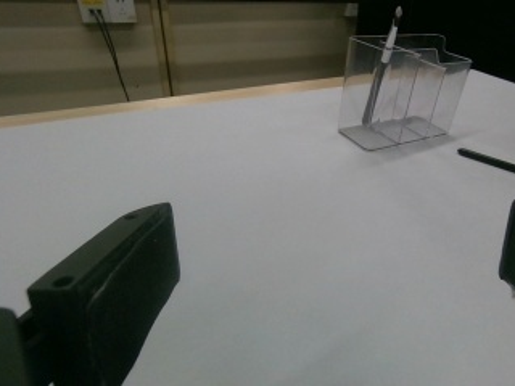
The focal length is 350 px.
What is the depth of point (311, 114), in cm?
42.9
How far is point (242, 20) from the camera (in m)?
1.461
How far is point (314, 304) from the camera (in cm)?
19.8
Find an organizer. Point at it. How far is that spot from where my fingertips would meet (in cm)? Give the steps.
Where the fingertips would meet: pixel (334, 216), depth: about 11.4 cm
Organizer: pixel (409, 110), depth: about 35.5 cm
Forward = object depth - fingertip depth = 35.5 - 11.4 = 24.1 cm
Right of the fingertips: about 9.7 cm
Down from the fingertips: about -9.2 cm
Distance = sqrt(forward^2 + right^2 + down^2) = sqrt(24.1^2 + 9.7^2 + (-9.2)^2) = 27.6 cm
